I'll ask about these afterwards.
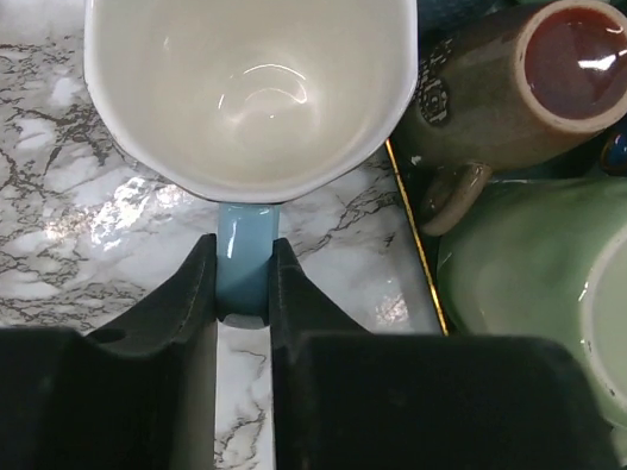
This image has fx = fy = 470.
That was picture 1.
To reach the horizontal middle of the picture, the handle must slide left.
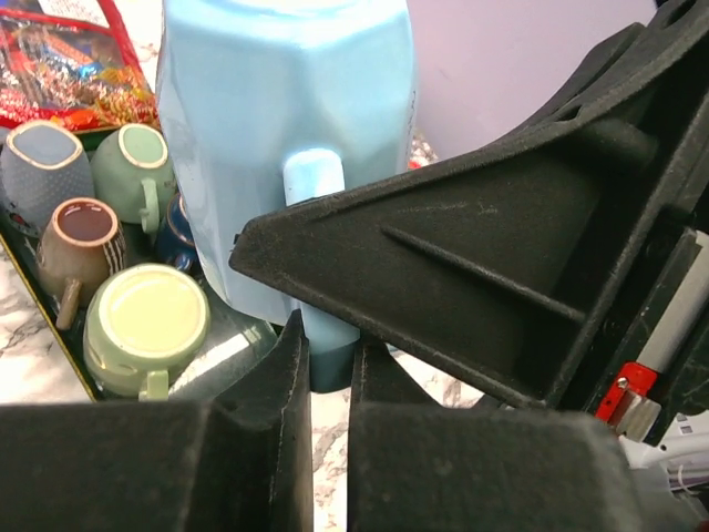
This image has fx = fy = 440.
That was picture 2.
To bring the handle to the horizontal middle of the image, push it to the right.
